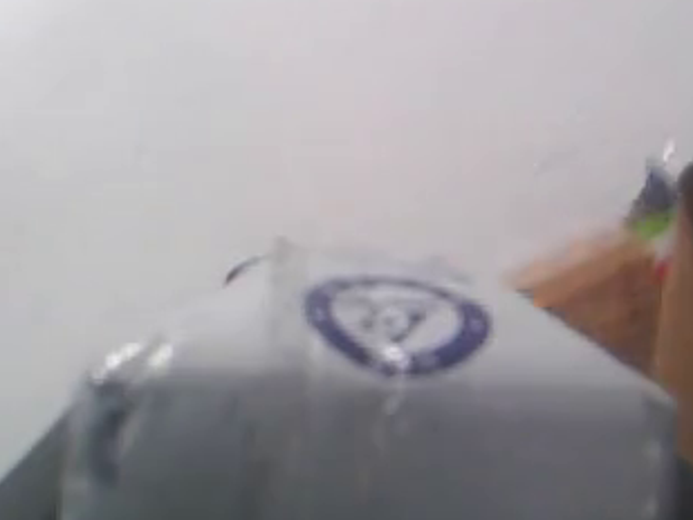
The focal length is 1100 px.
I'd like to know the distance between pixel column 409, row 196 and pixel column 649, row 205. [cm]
12.1 cm
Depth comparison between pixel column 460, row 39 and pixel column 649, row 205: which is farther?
Pixel column 460, row 39
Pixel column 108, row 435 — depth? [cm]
8.3 cm
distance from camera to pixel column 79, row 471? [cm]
8.2 cm
